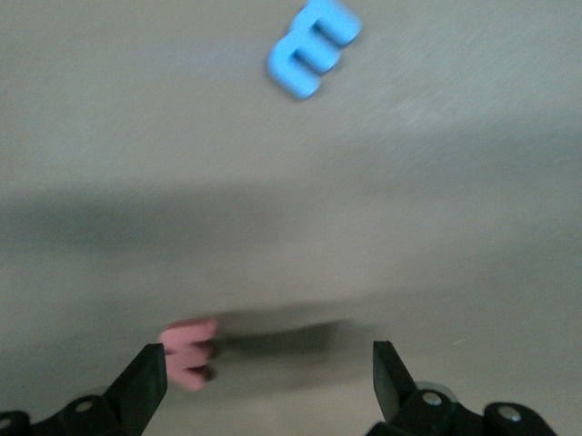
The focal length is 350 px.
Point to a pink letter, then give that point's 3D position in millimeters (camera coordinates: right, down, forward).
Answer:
(189,351), at (-50, 64, 170)

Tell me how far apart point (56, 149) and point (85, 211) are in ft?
0.10

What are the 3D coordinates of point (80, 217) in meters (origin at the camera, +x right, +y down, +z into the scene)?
(-0.100, -0.001, 0.164)

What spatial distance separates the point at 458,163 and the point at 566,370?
0.13 meters

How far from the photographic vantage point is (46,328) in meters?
0.17

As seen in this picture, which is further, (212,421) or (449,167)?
(212,421)

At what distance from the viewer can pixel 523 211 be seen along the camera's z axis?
0.17 metres

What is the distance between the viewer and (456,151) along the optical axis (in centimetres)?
16.1

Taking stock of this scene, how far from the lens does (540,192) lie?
0.17 metres

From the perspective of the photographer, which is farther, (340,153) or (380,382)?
(340,153)

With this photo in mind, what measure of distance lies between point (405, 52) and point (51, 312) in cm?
20.7

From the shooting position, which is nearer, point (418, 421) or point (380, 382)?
point (418, 421)

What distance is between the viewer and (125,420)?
11.4 centimetres

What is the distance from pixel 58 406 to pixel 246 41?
0.21 metres

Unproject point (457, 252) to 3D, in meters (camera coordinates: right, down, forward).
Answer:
(0.080, 0.016, 0.169)

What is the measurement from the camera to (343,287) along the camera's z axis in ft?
0.56

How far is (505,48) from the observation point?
0.501 ft

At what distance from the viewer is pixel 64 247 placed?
6.54 inches

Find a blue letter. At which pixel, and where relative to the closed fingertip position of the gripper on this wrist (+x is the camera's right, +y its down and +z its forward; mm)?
(313, 48), offset (19, -130, -19)
